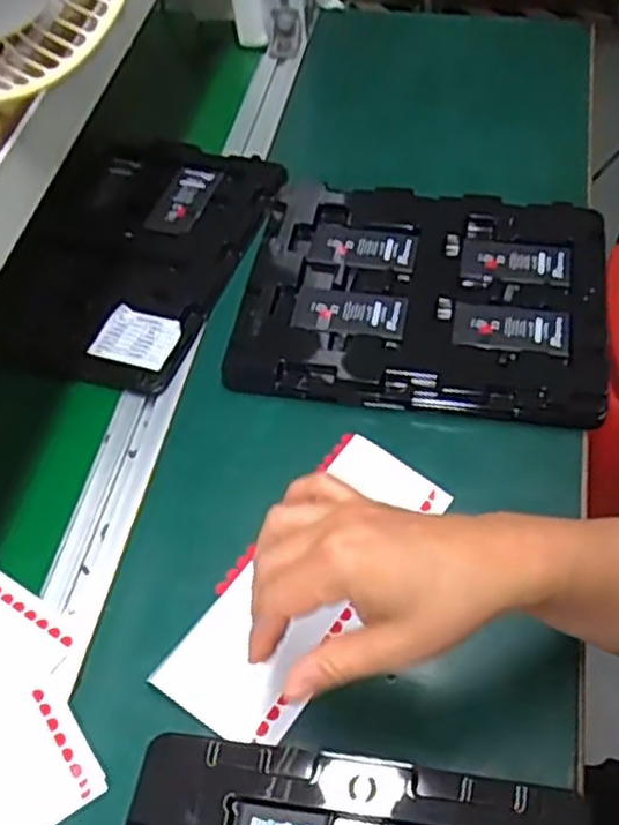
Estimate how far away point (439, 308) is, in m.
0.615
